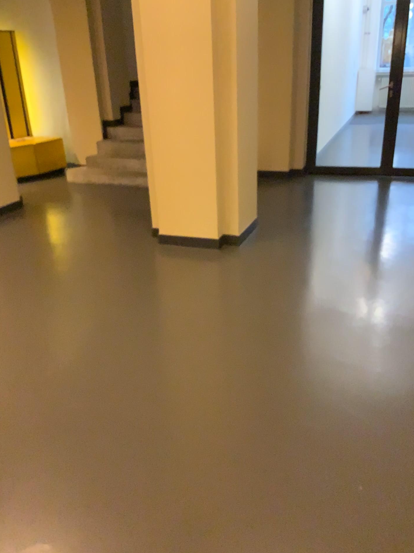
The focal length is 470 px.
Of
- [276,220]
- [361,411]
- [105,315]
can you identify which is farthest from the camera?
[276,220]

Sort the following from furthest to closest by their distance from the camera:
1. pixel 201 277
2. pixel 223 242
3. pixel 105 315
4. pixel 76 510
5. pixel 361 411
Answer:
pixel 223 242 → pixel 201 277 → pixel 105 315 → pixel 361 411 → pixel 76 510

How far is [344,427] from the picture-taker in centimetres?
195

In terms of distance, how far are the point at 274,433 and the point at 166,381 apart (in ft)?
1.96

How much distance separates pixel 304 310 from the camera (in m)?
2.85

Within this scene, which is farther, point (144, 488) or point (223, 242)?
point (223, 242)

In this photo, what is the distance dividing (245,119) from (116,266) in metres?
1.54

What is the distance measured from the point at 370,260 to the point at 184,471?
2.32m

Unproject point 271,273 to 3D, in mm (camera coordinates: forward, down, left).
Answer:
(3371, -22, -461)

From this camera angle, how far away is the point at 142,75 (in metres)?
3.52

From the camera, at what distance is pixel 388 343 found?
8.19ft

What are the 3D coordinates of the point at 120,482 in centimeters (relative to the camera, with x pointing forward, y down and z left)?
(172, 74, 31)

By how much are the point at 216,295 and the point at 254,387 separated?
991 mm

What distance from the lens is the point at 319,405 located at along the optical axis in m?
2.07

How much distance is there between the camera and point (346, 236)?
13.0 ft

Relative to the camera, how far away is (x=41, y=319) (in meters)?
2.89

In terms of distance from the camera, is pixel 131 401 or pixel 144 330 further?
pixel 144 330

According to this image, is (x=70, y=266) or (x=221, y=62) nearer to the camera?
(x=221, y=62)

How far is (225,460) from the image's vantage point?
71.0 inches

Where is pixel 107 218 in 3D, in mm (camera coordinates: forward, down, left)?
(4797, -588, 1011)

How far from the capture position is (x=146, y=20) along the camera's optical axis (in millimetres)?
3316

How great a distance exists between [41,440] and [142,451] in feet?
1.40

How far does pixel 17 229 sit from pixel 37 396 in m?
2.86
